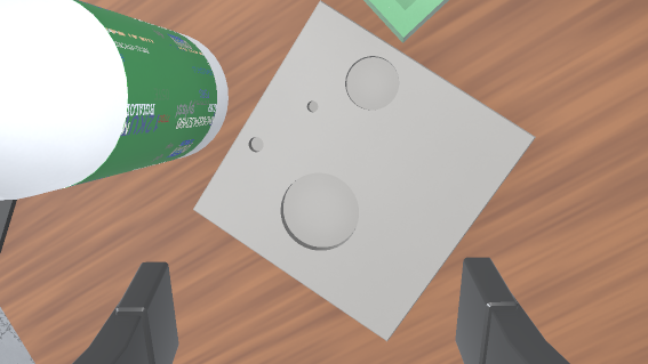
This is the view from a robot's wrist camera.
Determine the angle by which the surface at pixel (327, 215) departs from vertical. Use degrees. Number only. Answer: 90
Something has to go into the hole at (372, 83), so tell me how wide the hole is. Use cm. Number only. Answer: 2
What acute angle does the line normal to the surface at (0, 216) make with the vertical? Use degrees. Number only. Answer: 2
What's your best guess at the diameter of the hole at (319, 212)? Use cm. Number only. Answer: 3
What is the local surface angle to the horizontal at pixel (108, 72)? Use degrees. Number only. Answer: 90
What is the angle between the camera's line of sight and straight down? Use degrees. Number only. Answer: 11
